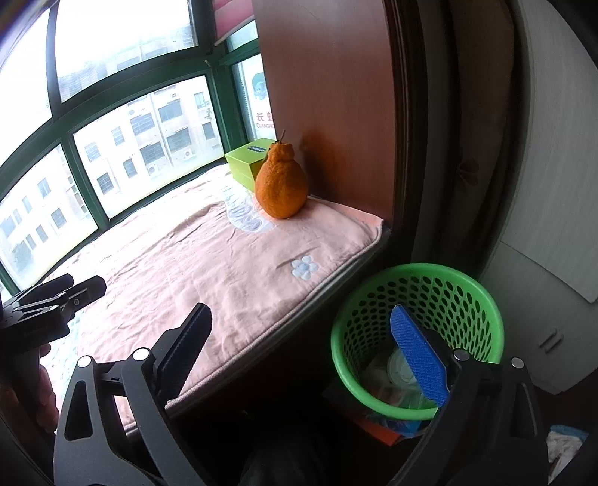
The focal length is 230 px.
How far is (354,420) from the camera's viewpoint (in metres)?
0.373

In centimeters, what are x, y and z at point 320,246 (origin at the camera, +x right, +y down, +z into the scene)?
(3.2, 0.7, 37.6)

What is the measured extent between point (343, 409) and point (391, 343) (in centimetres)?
19.4

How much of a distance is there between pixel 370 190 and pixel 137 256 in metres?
0.536

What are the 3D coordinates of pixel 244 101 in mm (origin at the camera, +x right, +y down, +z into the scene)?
(-229, -564, 787)

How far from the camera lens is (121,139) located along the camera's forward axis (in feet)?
1.896

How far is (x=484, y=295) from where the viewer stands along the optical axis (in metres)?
0.277

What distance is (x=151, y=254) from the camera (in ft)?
1.478

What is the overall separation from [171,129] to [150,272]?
0.604m

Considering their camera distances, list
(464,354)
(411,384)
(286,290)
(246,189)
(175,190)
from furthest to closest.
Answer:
1. (175,190)
2. (246,189)
3. (411,384)
4. (286,290)
5. (464,354)

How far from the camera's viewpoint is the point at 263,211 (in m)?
0.504

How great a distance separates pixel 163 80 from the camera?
556 millimetres

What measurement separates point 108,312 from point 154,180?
592mm

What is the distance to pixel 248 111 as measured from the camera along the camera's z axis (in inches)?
32.34

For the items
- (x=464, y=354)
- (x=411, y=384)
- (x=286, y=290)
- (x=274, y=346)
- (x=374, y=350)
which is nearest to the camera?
(x=464, y=354)

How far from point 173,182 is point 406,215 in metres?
0.827

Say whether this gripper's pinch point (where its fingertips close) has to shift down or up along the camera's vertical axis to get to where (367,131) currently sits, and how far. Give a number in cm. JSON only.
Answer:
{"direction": "up", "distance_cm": 20.4}

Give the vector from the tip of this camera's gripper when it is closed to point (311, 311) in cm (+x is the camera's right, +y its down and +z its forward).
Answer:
(1.4, 6.0, 17.8)

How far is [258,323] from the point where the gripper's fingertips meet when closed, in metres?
0.174

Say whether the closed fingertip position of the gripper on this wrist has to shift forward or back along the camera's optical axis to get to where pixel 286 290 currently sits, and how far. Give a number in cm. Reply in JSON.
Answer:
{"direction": "forward", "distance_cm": 18.7}

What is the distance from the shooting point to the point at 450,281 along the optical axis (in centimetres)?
34.3

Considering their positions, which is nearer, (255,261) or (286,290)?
(286,290)

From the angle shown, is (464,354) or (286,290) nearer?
(464,354)

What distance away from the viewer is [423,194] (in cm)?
44.7

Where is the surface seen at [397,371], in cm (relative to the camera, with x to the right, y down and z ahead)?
(18.9, 25.2, 37.0)

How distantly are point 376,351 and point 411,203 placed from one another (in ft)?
1.087

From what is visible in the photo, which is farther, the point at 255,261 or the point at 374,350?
the point at 374,350
